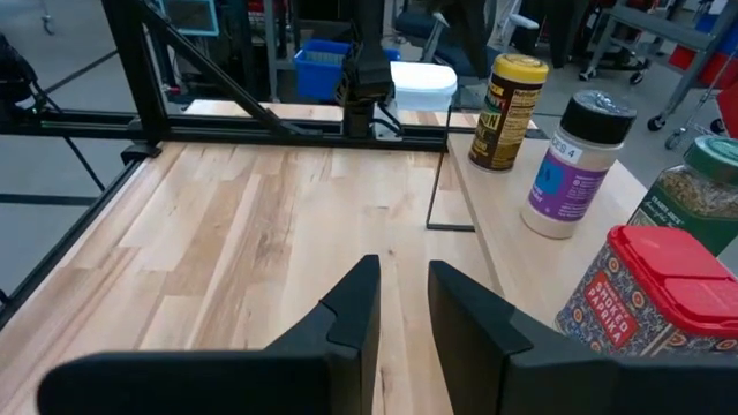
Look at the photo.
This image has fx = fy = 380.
Query: Would the yellow lid be cut away before the middle if you cropped the photo bit by bit from its left side?
Result: No.
Query: An arrow drawn on the photo from the green jar to the yellow lid points which way horizontally, left or right?
Result: Left.
Query: If this picture were rotated 90 degrees clockwise, which of the yellow lid or the green jar would be further left?
Result: The green jar.
Query: If the camera swivels sideways, in which direction, left or right, is the green jar lost before it is ever centred?
Result: Left.
